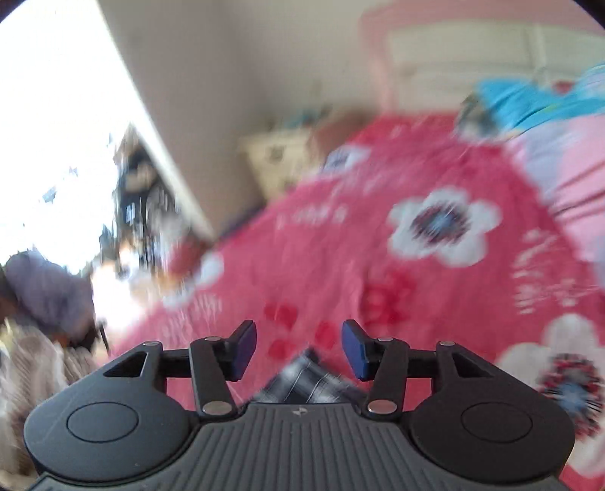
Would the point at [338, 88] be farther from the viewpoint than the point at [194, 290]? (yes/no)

Yes.

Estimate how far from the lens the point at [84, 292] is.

Somewhere near 83.5cm.

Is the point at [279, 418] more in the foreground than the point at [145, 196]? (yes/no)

Yes.

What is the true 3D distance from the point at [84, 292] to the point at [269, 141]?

Straight line: 105.8cm.

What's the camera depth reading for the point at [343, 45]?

It's roughly 103.4cm from the lens.

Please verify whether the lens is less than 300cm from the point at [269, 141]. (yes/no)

Yes.

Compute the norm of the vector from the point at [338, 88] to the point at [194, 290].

approx 122.6cm

